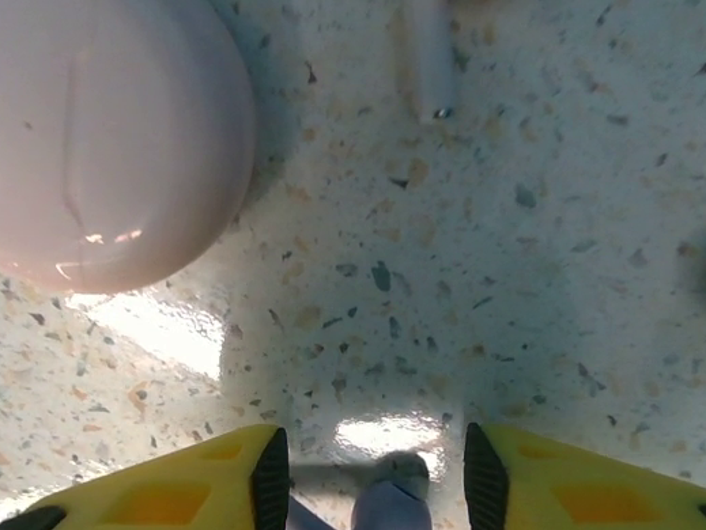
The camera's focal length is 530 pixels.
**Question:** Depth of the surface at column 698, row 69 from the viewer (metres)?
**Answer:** 0.076 m.

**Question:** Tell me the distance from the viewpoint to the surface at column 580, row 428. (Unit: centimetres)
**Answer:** 9.4 cm.

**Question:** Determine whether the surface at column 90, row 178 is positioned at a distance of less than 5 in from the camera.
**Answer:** Yep.

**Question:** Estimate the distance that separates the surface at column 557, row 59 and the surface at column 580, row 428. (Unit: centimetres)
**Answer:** 6.3 cm.

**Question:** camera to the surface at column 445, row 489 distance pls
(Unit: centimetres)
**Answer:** 10.1 cm.

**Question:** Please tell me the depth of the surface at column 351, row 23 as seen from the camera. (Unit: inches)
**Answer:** 3.1 in.

